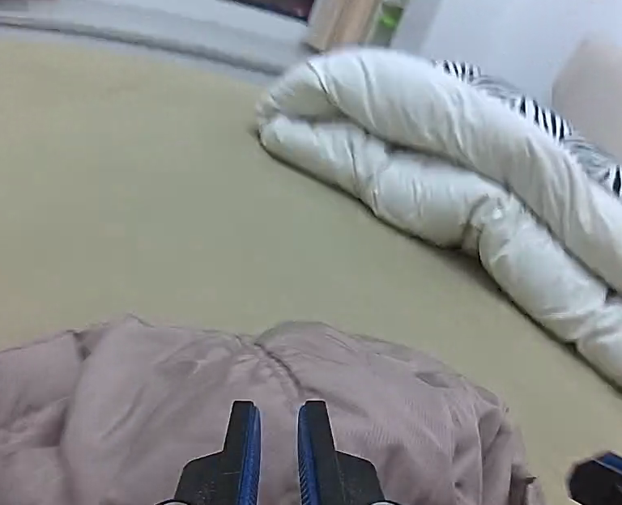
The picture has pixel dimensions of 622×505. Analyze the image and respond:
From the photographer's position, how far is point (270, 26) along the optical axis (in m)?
2.857

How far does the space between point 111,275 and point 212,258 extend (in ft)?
0.448

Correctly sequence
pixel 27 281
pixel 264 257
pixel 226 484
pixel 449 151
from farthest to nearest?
pixel 449 151
pixel 264 257
pixel 27 281
pixel 226 484

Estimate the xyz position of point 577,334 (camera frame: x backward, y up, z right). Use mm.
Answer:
(-765, -132, 463)

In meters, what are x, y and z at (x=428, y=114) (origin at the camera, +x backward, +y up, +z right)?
(-0.918, 0.268, 0.225)

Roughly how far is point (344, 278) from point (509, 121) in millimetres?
470

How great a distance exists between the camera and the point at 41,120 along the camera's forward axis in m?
0.799

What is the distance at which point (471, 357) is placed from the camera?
62.3 centimetres

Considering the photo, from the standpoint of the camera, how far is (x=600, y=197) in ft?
2.590

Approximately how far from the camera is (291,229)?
75.1 centimetres

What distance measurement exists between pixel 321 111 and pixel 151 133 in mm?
355

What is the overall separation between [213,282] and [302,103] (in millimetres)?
590

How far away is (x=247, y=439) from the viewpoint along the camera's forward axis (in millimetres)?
103

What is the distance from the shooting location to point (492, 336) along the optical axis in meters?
0.690

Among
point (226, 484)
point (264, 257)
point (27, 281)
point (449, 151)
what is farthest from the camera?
point (449, 151)

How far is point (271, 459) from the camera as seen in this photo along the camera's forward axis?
0.530 feet

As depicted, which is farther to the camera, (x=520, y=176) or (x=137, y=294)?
(x=520, y=176)

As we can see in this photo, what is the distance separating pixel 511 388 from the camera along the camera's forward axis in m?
0.594

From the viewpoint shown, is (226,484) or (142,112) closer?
(226,484)

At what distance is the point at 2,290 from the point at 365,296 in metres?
0.447

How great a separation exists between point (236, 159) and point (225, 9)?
2.258m

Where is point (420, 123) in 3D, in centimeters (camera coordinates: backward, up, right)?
(-92.8, 25.2, 21.2)
